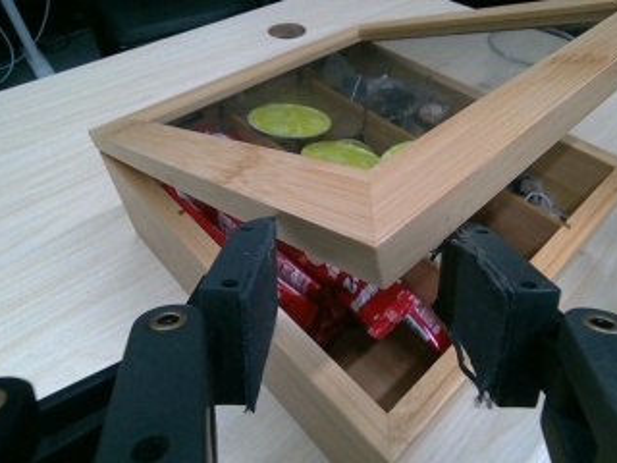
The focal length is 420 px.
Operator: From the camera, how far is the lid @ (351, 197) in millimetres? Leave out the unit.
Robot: 105
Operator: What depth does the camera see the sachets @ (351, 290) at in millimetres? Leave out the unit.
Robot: 183
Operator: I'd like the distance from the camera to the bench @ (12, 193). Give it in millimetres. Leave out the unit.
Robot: 338
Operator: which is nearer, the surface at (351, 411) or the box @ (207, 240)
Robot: surface at (351, 411)
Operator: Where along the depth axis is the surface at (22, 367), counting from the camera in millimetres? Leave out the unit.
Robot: 240
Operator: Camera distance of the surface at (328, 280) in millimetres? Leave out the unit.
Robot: 188
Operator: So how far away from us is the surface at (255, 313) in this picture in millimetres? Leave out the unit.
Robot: 79
